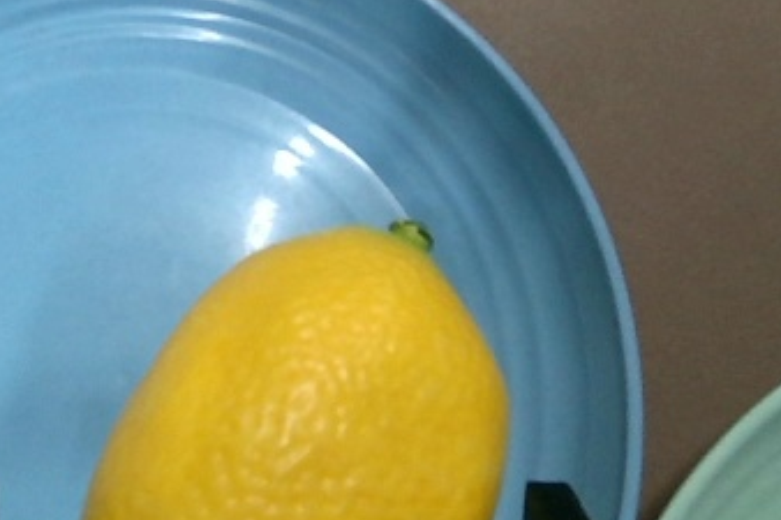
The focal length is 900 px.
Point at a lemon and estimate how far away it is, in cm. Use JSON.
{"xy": [299, 479], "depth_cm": 12.1}
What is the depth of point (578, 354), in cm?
17.3
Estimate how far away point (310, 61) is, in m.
0.197
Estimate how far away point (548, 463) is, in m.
0.171
